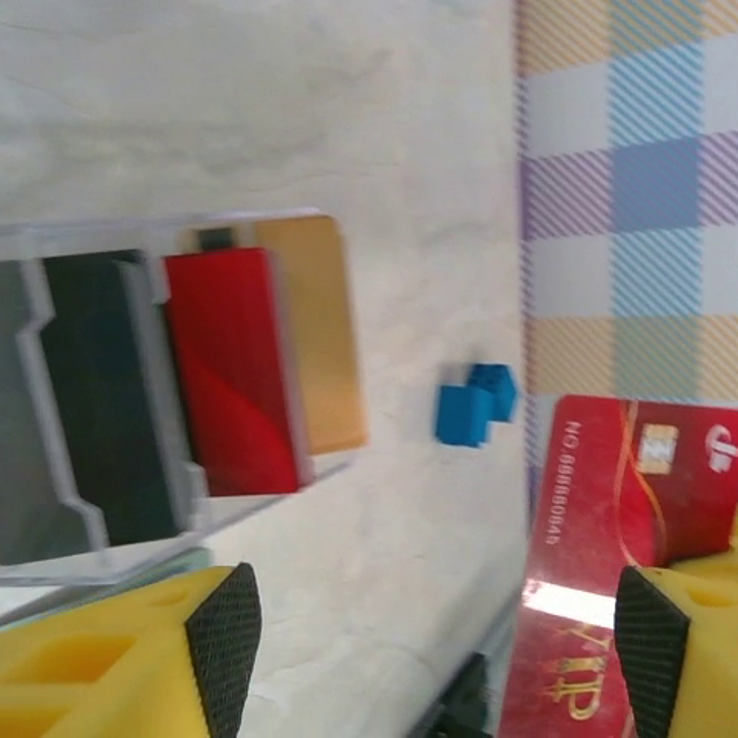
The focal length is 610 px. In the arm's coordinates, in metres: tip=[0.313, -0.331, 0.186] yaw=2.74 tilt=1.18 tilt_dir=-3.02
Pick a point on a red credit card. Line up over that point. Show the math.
Red credit card: pixel (644, 477)
Where the gripper would land: left of the image
Offset right in the image ≈ 0.055 m
Offset up in the image ≈ 0.013 m
Image right, in the arm's axes = (cos(yaw), sin(yaw)) = (cos(2.74), sin(2.74)) = (-0.920, 0.391)
Image up, in the arm's axes = (-sin(yaw), cos(yaw)) = (-0.391, -0.920)
Move = offset right × image right + offset up × image up = 0.055 × (-0.920, 0.391) + 0.013 × (-0.391, -0.920) = (-0.056, 0.010) m
Target = tip + move = (0.313, -0.331) + (-0.056, 0.010) = (0.257, -0.321) m
Distance to move = √((-0.056)² + 0.010²) = 0.057 m
Lined up before the move (within 0.02 m)? 0.057 ≥ 0.02, so no
